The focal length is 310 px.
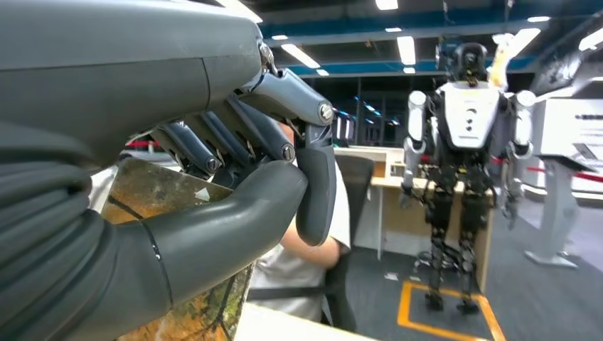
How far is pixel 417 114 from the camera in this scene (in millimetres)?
1928

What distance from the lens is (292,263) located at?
84.8cm

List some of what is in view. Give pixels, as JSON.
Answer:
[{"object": "ID card", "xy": [167, 195]}]

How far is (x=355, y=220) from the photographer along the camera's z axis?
79.8 cm
